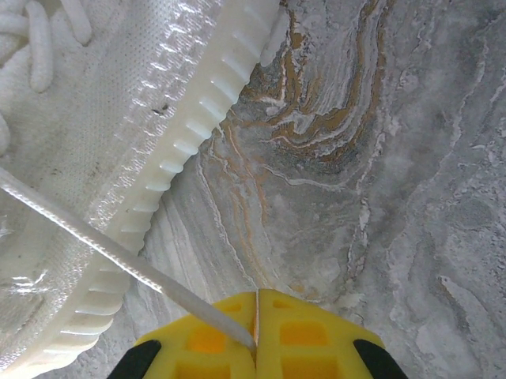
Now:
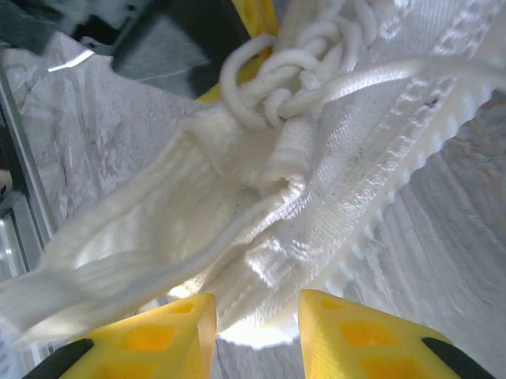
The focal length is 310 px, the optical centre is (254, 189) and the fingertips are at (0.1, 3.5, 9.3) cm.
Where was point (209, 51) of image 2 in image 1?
out of view
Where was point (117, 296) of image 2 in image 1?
out of view
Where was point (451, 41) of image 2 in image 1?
[175, 38]
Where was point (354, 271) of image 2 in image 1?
[118, 285]
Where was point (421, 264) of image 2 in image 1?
[177, 275]
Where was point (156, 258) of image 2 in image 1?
out of view
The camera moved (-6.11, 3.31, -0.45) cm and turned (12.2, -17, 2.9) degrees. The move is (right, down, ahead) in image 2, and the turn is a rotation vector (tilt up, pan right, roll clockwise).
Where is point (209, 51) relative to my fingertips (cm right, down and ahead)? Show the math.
In image 1: out of view, so can't triangulate
Estimated depth ≈ 10.9 cm
Right of the camera = (x − centre x) × depth ÷ focal length = (209 − 254) × 10.9 ÷ 310 = -1.6 cm
Down from the camera = (y − centre y) × depth ÷ focal length = (51 − 189) × 10.9 ÷ 310 = -4.9 cm
Offset = (right, down, depth) − fingertips = (-1.6, -4.9, 10.9) − (0.1, 3.5, 9.3) = (-1.7, -8.4, 1.6) cm
Between the fingers? no
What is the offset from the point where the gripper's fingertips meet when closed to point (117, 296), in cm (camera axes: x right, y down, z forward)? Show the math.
In image 1: out of view, so can't triangulate
Estimated depth ≈ 7.6 cm
Right of the camera = (x − centre x) × depth ÷ focal length = (117 − 254) × 7.6 ÷ 310 = -3.4 cm
Down from the camera = (y − centre y) × depth ÷ focal length = (296 − 189) × 7.6 ÷ 310 = 2.6 cm
Offset = (right, down, depth) − fingertips = (-3.4, 2.6, 7.6) − (0.1, 3.5, 9.3) = (-3.5, -0.9, -1.7) cm
Between the fingers? maybe
